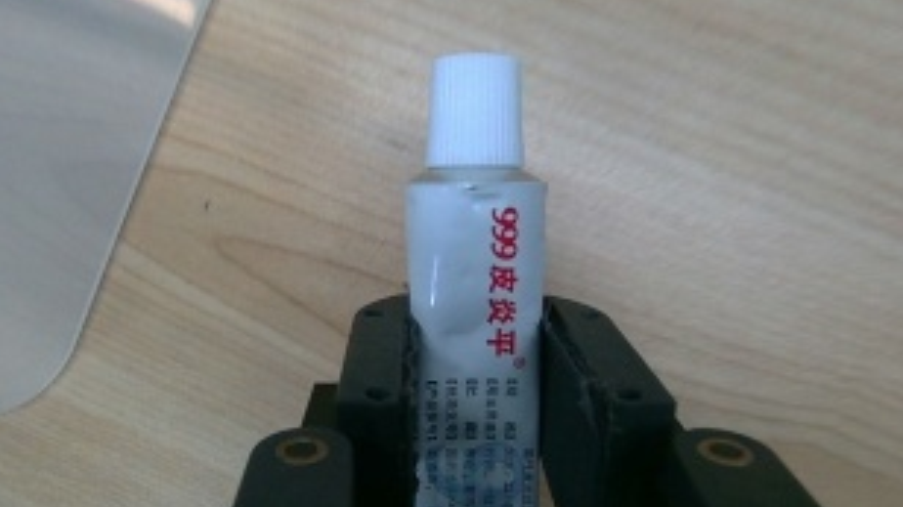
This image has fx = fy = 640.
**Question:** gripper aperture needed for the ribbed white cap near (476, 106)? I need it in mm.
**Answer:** 13 mm

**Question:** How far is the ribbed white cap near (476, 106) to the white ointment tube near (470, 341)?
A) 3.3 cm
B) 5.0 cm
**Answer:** A)

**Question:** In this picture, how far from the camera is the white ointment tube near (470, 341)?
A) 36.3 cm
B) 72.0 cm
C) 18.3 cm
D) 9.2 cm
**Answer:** D)

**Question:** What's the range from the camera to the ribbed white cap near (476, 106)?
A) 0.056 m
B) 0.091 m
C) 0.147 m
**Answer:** B)

